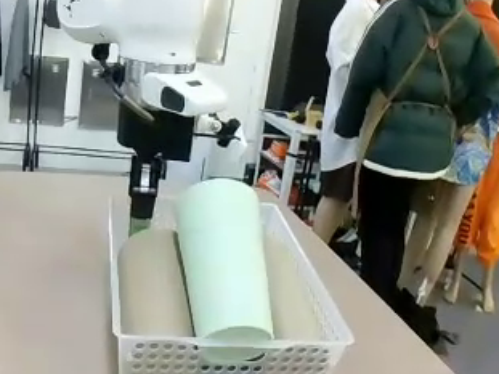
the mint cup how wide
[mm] Probably around 75 millimeters.
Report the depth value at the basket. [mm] Roughly 493 millimeters.
